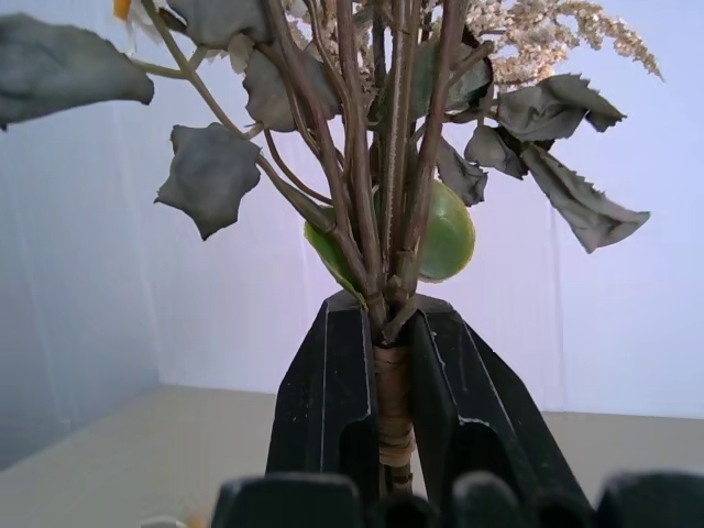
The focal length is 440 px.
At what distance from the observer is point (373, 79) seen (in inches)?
3.70

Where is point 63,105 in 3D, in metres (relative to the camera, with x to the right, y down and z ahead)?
(-0.058, -0.032, 0.089)

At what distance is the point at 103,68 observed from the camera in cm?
9.0

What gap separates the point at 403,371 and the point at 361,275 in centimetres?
2.1

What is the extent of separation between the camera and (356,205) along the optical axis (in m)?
0.09

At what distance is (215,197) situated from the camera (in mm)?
94

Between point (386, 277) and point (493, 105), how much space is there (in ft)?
0.18

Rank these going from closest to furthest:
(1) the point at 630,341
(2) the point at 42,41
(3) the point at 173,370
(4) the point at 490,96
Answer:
(2) the point at 42,41 → (4) the point at 490,96 → (1) the point at 630,341 → (3) the point at 173,370

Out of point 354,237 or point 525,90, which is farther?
point 525,90

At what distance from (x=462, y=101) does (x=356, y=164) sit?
0.03 meters

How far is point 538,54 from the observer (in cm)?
10.8

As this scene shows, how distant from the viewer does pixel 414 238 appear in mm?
87

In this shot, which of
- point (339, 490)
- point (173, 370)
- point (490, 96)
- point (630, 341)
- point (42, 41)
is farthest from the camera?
point (173, 370)

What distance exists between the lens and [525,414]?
6.4 cm

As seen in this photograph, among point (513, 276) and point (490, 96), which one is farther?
point (513, 276)

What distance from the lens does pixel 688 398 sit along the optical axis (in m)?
0.58

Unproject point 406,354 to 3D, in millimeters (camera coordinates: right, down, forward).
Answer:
(12, 18, 87)

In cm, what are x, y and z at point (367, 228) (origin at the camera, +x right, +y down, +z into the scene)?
(0.4, -0.7, 8.7)

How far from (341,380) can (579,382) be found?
2.213ft

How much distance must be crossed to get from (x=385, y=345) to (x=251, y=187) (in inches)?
1.77

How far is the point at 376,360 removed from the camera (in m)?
0.09

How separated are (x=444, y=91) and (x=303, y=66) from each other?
31mm
